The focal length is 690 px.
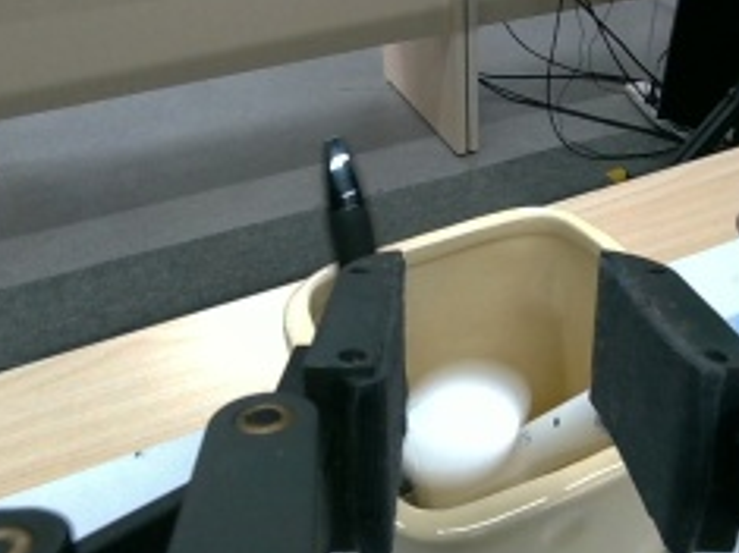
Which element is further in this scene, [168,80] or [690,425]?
[168,80]

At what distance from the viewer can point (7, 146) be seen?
209.6 cm

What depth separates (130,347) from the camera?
0.360 metres

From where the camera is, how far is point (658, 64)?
1776mm

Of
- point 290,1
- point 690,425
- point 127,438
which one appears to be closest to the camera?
point 690,425

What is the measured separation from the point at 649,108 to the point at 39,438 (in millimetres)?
1835

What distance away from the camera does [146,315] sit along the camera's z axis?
1.441 metres

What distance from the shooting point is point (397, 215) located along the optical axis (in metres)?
1.588

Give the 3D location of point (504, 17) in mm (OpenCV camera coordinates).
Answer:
(322, -616, 1580)

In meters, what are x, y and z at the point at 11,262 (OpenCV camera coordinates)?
(-0.802, -0.033, 1.634)

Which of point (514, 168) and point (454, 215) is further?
point (514, 168)

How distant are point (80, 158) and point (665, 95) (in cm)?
155.9

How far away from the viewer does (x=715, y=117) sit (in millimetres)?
1332

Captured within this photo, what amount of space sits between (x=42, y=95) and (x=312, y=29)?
0.553 metres

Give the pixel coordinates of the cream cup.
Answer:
(520, 545)

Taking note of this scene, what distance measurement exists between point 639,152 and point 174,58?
112.6 cm

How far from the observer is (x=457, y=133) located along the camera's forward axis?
174.7 centimetres

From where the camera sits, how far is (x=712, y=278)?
0.318m
